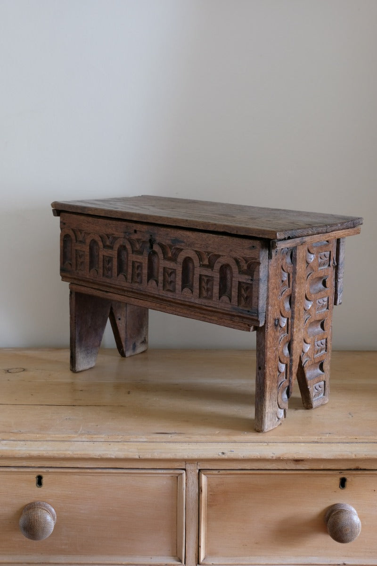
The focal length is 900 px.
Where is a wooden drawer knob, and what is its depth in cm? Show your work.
Pixel: (37, 520)
Edge pixels: (30, 538), (45, 503)
Apparent size = sqrt((45 - 30)^2 + (538 - 503)^2) = 38 px
True size ≈ 5.3 cm
Depth = focal length * true size / apparent size = 900 * 5.3 / 38 = 125.5 cm
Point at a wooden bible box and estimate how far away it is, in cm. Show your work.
Pixel: (209, 282)
Edge pixels: (60, 248), (331, 311)
Apparent size = sqrt((331 - 60)^2 + (311 - 248)^2) = 278 px
True size ≈ 40.6 cm
Depth = focal length * true size / apparent size = 900 * 40.6 / 278 = 131.4 cm
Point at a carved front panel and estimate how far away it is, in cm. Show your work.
Pixel: (166, 263)
Edge pixels: (62, 243), (262, 282)
Apparent size = sqrt((262 - 62)^2 + (282 - 243)^2) = 204 px
True size ≈ 29.8 cm
Depth = focal length * true size / apparent size = 900 * 29.8 / 204 = 131.5 cm
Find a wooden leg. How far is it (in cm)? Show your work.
Pixel: (295, 330)
Edge pixels: (278, 424), (312, 244)
Apparent size = sqrt((312 - 278)^2 + (424 - 244)^2) = 183 px
True size ≈ 26.1 cm
Depth = focal length * true size / apparent size = 900 * 26.1 / 183 = 128.4 cm
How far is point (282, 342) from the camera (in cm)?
126.2
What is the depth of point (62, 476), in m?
1.260
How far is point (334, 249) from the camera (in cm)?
132.1
